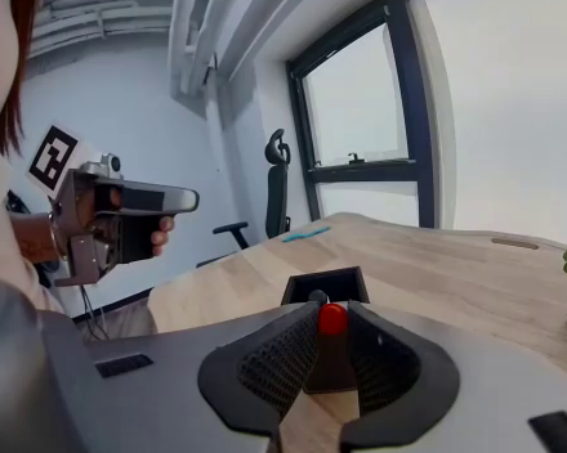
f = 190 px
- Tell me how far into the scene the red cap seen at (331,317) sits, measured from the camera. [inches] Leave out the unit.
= 4.0
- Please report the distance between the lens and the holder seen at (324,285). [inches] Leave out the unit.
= 8.9
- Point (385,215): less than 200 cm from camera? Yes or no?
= Yes.
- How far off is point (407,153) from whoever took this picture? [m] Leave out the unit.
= 0.752
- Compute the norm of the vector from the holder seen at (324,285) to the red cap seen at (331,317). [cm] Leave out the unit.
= 13.0
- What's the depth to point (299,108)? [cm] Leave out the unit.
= 125.8
